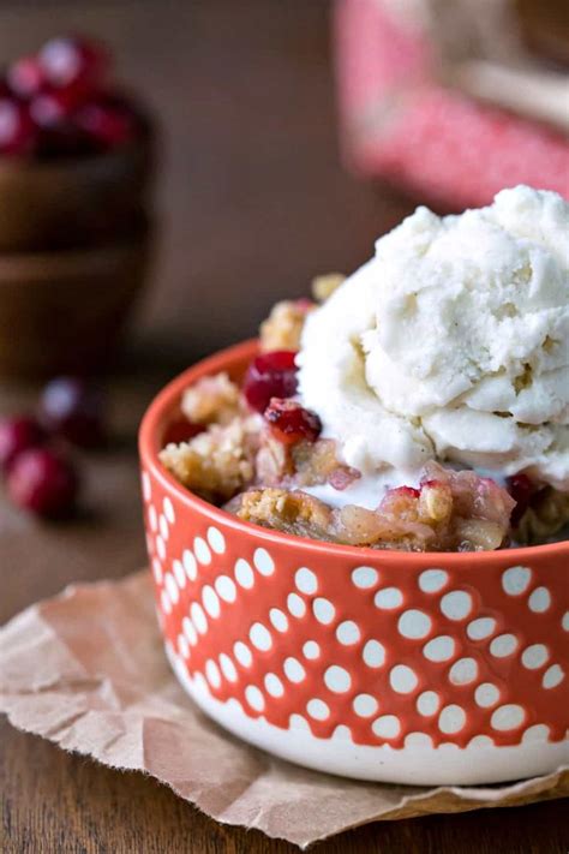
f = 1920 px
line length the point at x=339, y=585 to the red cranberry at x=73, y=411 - 6.8 inches
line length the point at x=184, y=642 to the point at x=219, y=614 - 0.6 inches
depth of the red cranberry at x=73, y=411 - 17.4 inches
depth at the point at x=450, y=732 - 11.2 inches
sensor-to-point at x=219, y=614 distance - 11.7 inches
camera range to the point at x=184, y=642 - 12.2 inches
